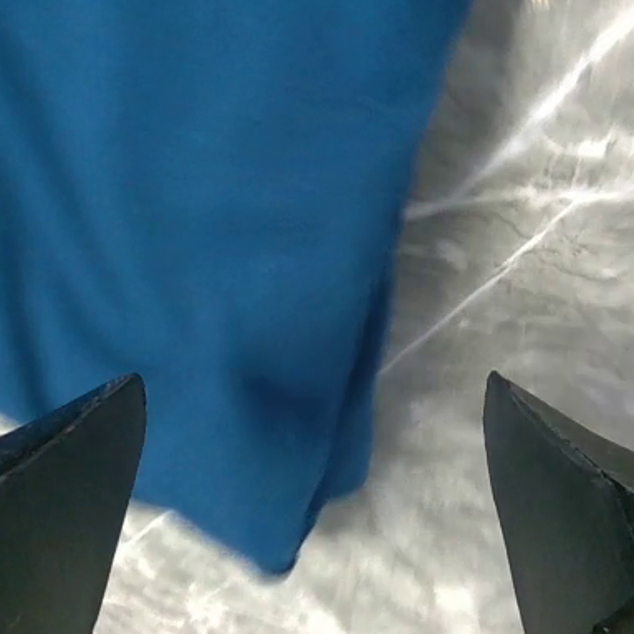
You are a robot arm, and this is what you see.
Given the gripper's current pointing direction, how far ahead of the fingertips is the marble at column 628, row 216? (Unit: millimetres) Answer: 26 millimetres
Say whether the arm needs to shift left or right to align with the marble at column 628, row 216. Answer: right
